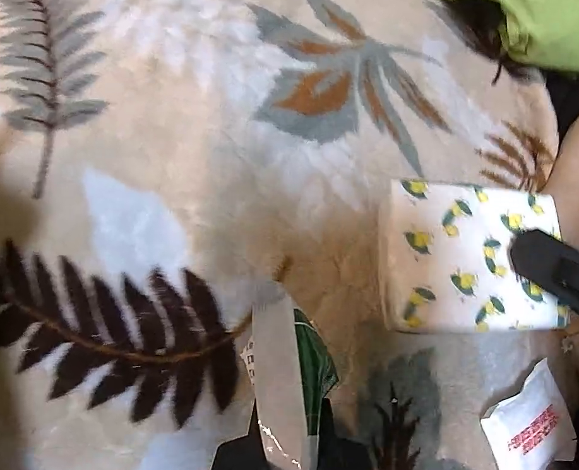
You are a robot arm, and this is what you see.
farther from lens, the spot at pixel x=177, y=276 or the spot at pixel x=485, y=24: the spot at pixel x=485, y=24
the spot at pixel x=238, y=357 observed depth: 6.0 inches
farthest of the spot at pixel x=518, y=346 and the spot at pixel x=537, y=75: the spot at pixel x=537, y=75
